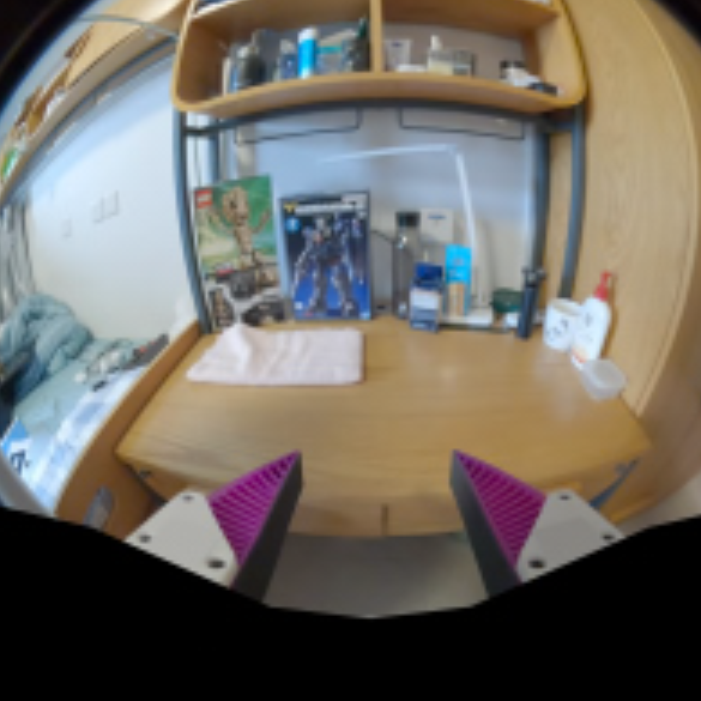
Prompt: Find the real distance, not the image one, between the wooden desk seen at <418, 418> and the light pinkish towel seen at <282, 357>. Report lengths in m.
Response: Roughly 0.297m

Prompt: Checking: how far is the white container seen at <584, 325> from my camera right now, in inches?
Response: Roughly 19.4in

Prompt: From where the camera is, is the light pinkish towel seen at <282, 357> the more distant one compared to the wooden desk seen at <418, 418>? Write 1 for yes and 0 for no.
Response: 1

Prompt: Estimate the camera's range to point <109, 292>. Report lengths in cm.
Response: Roughly 99.5cm

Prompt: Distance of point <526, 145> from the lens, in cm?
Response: Roughly 61.1cm

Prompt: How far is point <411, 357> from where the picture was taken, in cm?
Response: Roughly 61.5cm

